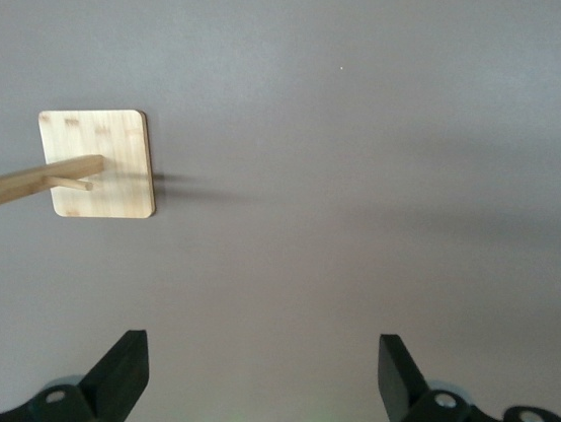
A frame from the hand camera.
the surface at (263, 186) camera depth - 57.4 centimeters
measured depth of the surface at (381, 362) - 14.7 centimeters
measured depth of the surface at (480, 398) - 62.5 centimeters
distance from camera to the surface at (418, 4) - 48.5 centimeters
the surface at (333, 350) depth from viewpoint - 63.3 centimeters
